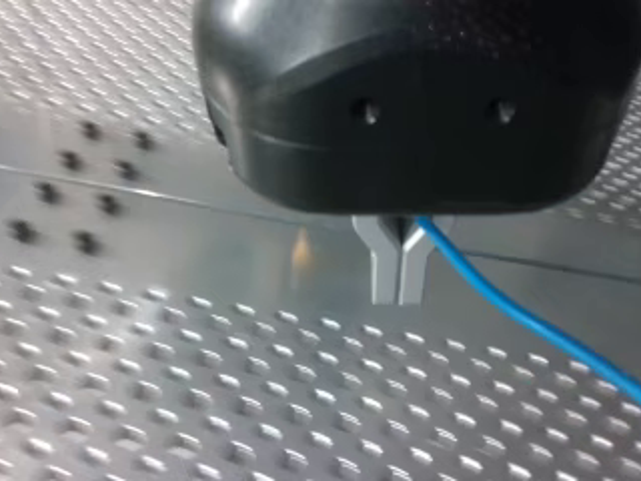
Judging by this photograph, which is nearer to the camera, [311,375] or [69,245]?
[311,375]

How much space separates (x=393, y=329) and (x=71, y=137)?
0.218 m

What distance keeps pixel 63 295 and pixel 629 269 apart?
300 mm

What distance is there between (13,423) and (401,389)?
0.152 metres

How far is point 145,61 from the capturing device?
43.9 centimetres

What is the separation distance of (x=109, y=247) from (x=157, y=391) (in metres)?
0.087

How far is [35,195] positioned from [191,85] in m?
0.145

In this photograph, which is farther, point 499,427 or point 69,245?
point 69,245

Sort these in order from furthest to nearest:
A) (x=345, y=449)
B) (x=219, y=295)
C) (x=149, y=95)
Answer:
(x=149, y=95) > (x=219, y=295) > (x=345, y=449)

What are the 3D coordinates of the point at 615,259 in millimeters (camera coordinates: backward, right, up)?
(-350, 174, -11)

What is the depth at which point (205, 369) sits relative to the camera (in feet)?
0.840

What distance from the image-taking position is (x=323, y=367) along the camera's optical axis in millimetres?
264

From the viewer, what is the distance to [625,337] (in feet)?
0.993

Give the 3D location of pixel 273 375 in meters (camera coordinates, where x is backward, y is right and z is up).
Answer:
(-0.258, -0.020, -0.057)

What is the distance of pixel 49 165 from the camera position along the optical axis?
0.341 metres

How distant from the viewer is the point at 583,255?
348 millimetres

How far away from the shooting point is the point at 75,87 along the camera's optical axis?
1.317 feet

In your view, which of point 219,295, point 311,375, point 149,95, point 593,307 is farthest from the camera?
point 149,95

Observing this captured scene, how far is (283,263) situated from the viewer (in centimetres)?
30.9

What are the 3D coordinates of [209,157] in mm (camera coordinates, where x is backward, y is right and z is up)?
(-367, -66, 49)

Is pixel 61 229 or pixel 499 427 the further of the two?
pixel 61 229

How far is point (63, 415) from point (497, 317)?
0.200 metres

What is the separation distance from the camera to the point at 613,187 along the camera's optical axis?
1.334ft
